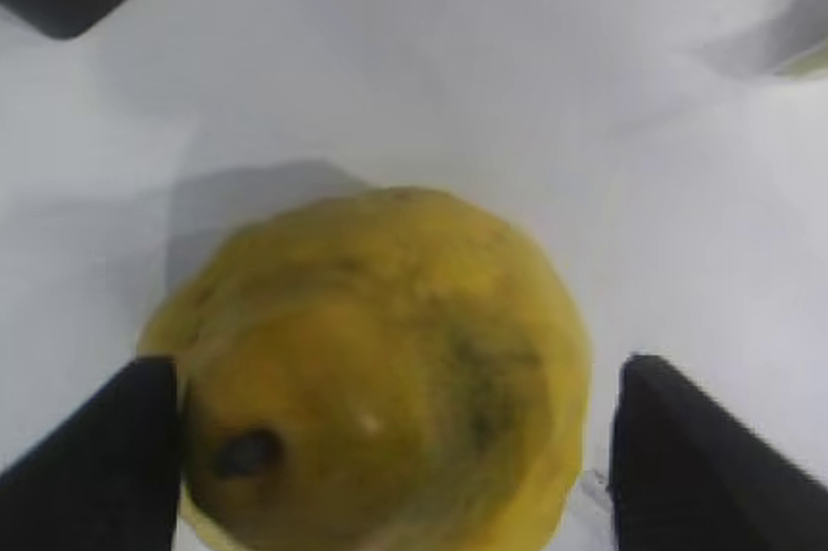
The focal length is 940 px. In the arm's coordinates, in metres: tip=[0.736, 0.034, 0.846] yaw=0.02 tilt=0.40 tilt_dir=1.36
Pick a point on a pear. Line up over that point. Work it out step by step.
Pear: at (381, 398)
Going straight down, the gripper lands at: (398, 424)
Error right in the picture ~ -0.003 m
Error up in the picture ~ 0.006 m
Picture right, in the arm's axes = (cos(yaw), sin(yaw)) = (cos(0.02), sin(0.02)) = (1.000, 0.020)
Picture up, in the arm's axes = (-sin(yaw), cos(yaw)) = (-0.020, 1.000)
Move = error right * picture right + error up * picture up = -0.003 * (1.000, 0.020) + 0.006 * (-0.020, 1.000) = (-0.003, 0.006) m
Goal = tip + move = (0.736, 0.034) + (-0.003, 0.006) = (0.733, 0.040) m
Length of the move = sqrt((-0.003)**2 + 0.006**2) = 0.007 m
Lined up to begin with (within 0.02 m)? 0.007 < 0.02, so yes
